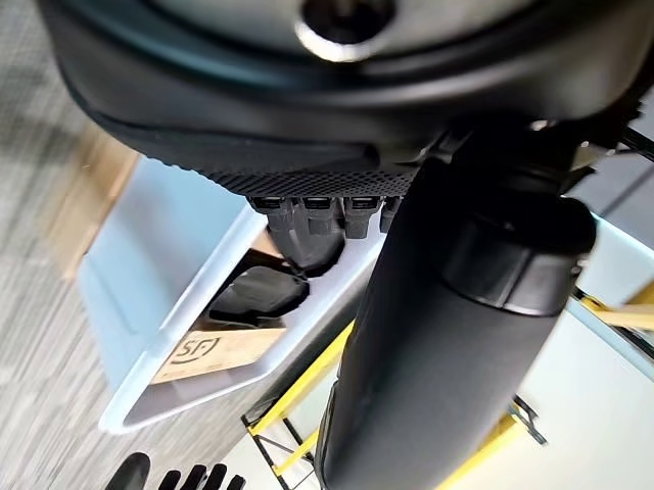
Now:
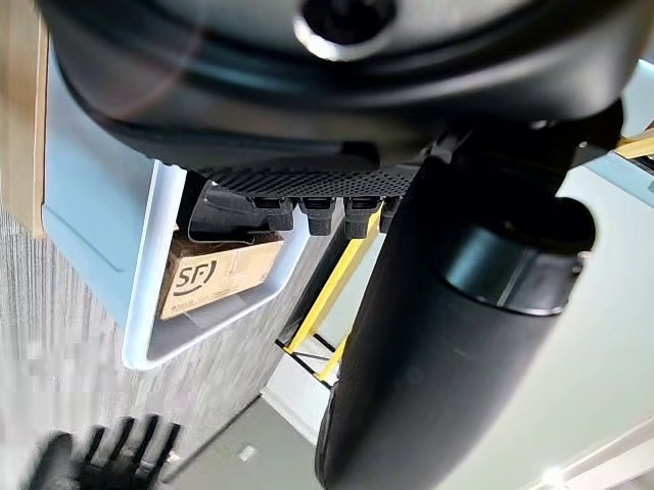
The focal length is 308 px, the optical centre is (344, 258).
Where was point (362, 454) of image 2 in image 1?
on the gripper
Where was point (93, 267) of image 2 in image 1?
[108, 322]
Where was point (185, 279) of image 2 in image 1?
[187, 350]
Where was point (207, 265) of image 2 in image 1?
[211, 341]
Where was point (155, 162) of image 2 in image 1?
[206, 256]
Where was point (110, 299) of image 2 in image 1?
[113, 357]
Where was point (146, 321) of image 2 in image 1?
[140, 388]
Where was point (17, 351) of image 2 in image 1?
out of view
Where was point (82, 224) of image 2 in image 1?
[115, 280]
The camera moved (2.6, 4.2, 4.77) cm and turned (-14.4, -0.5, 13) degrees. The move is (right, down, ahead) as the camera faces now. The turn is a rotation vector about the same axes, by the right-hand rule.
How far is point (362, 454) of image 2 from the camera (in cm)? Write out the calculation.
Match in image 1: it moves with the camera, so can't triangulate
Depth by eye ≈ 7.7 cm
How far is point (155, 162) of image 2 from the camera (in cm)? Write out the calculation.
Match in image 1: (206, 256)
Lens distortion: small
Without the rotation = (206, 256) rotated by (14.4, 0.5, -13) degrees = (201, 210)
Shift in y = 210 - 162 = 48 px
Pixels from centre = 210 - 258 = -48 px
Depth = (focal length * move down - pixels from centre * move ahead) / shift = (308 * 4.2 - (-48) * 4.77) / 48 = (1293.6 - (-228.96)) / 48 = 1522.56 / 48 = 31.7 cm
